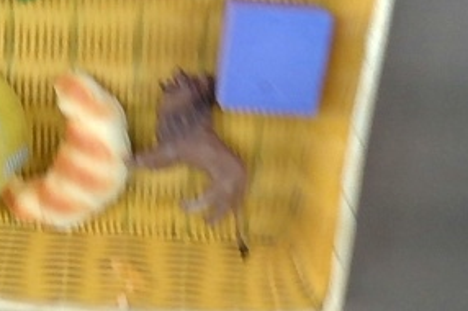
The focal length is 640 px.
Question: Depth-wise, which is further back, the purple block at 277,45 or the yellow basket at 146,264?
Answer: The yellow basket is further away.

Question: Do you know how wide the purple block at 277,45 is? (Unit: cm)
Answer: That'd be about 6.3 centimetres.

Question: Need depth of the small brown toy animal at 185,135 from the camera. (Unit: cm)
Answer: Roughly 42.6 centimetres from the viewpoint.

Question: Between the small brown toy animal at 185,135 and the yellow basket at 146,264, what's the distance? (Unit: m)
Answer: approx 0.105 metres

